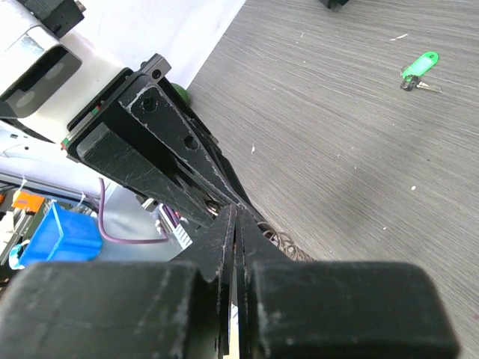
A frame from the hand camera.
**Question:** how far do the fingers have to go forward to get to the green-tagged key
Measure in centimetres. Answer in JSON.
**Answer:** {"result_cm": 30.1}

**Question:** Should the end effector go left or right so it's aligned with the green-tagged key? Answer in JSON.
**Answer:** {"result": "right"}

